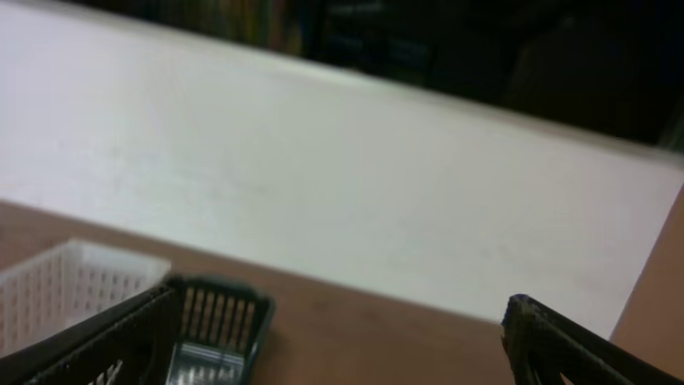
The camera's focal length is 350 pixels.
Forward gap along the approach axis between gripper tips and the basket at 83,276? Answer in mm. Still 238 millimeters.
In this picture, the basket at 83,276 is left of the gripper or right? left
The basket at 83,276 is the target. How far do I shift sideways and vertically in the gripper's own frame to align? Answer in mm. Move the gripper 289 millimeters left and 177 millimeters down.
